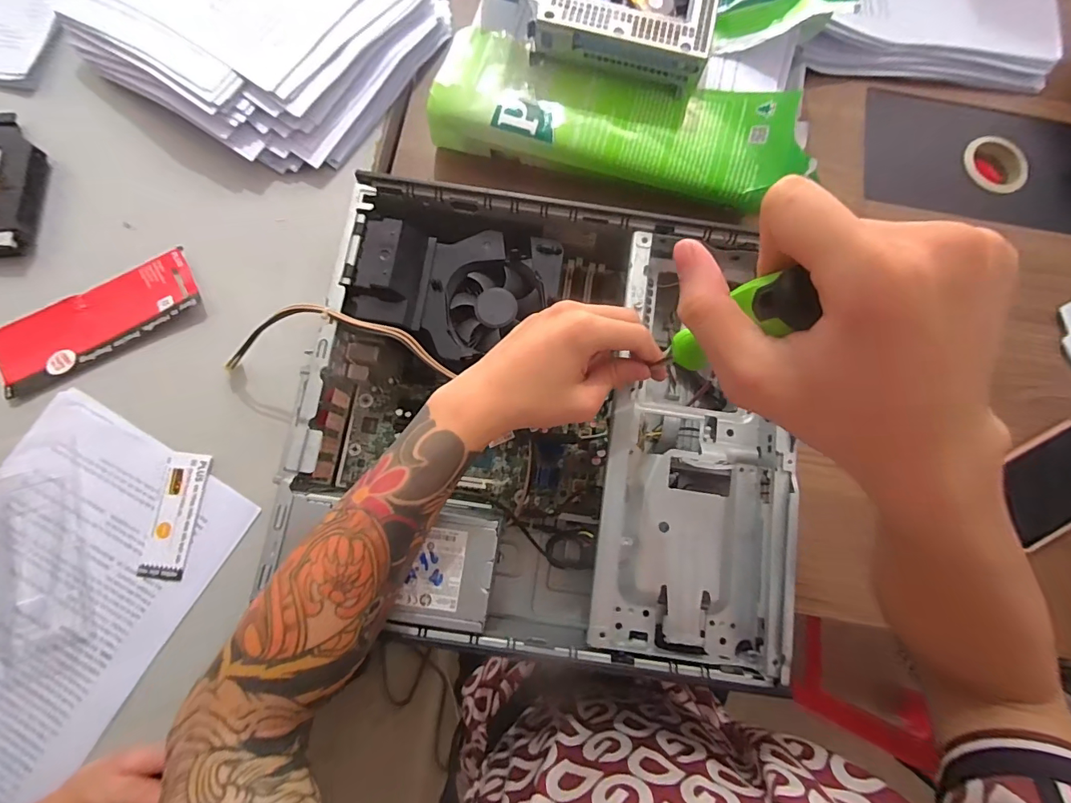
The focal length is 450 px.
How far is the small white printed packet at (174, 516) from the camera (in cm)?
39.0
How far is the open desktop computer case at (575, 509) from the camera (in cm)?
38.0
